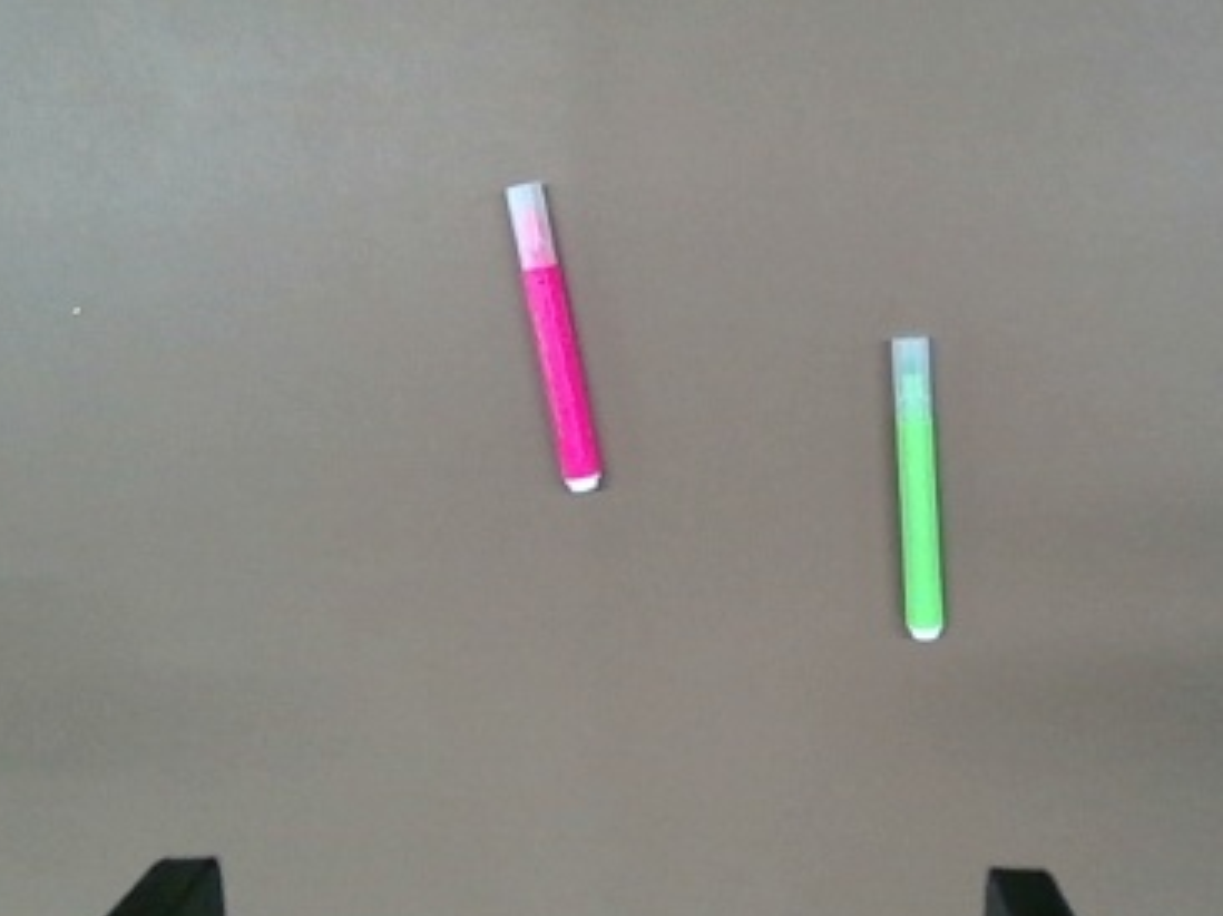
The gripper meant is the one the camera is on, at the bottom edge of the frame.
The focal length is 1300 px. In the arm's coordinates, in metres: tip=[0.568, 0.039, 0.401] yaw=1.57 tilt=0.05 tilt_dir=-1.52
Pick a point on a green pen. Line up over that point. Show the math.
Green pen: at (913, 349)
Going straight down, the gripper lands at: (713, 456)
Offset right in the image ≈ 0.086 m
Offset up in the image ≈ 0.046 m
Image right, in the arm's axes = (cos(yaw), sin(yaw)) = (cos(1.57), sin(1.57)) = (0.001, 1.000)
Image up, in the arm's axes = (-sin(yaw), cos(yaw)) = (-1.000, 0.001)
Move = offset right · image right + offset up · image up = 0.086 · (0.001, 1.000) + 0.046 · (-1.000, 0.001) = (-0.046, 0.086) m
New position = tip + move = (0.568, 0.039) + (-0.046, 0.086) = (0.522, 0.125) m
Distance to move = √((-0.046)² + 0.086²) = 0.098 m
Lined up before moving (within 0.02 m)? 0.098 ≥ 0.02, so no
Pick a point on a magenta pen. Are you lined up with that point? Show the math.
Magenta pen: at (529, 198)
Going straight down, the gripper lands at: (713, 456)
Offset right in the image ≈ -0.077 m
Offset up in the image ≈ 0.111 m
Image right, in the arm's axes = (cos(yaw), sin(yaw)) = (cos(1.57), sin(1.57)) = (0.001, 1.000)
Image up, in the arm's axes = (-sin(yaw), cos(yaw)) = (-1.000, 0.001)
Move = offset right · image right + offset up · image up = -0.077 · (0.001, 1.000) + 0.111 · (-1.000, 0.001) = (-0.111, -0.077) m
New position = tip + move = (0.568, 0.039) + (-0.111, -0.077) = (0.457, -0.038) m
Distance to move = √((-0.111)² + (-0.077)²) = 0.135 m
Lined up (within 0.02 m)? 0.135 ≥ 0.02, so no
